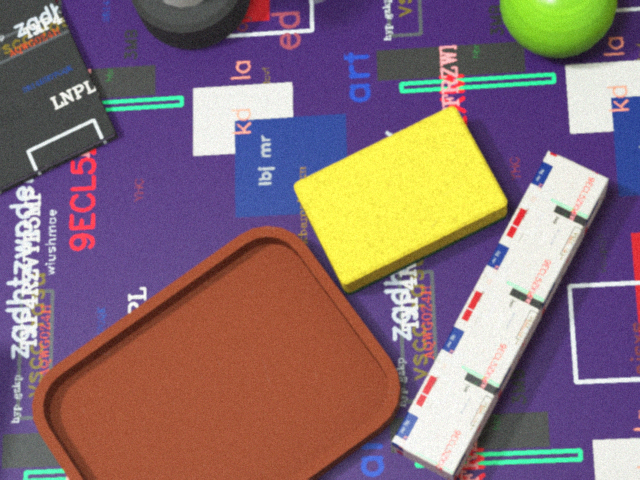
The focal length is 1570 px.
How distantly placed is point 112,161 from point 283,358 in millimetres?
175

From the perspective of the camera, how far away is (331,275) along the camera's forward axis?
98.1cm

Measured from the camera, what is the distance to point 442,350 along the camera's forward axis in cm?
92.3

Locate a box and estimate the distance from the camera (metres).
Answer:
[500, 316], 0.925 metres

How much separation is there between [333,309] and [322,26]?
0.630ft

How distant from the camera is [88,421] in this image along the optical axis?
3.178 feet

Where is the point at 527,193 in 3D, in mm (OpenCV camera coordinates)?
(125, -28, 944)

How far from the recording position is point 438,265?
0.975 m

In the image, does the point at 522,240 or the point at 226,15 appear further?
the point at 226,15

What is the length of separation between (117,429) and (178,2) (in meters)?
0.272

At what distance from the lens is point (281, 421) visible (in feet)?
3.135

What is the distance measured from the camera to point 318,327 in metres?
0.969

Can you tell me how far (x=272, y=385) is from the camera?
37.89 inches

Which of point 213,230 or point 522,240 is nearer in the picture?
point 522,240

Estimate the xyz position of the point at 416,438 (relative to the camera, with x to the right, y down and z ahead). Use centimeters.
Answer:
(5.6, 11.5, 91.0)

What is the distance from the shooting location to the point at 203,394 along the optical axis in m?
0.966

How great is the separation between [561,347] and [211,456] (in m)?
0.223

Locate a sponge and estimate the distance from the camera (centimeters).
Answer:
(401,200), 95.7 centimeters
